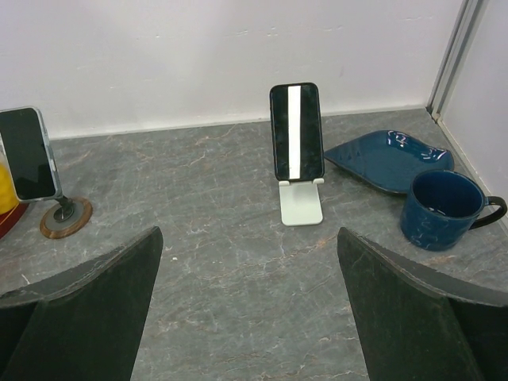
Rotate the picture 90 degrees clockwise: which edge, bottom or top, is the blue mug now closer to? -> bottom
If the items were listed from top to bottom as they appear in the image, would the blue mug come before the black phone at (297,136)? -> no
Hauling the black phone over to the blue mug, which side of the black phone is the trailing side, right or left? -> left
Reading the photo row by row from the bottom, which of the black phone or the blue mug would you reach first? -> the blue mug
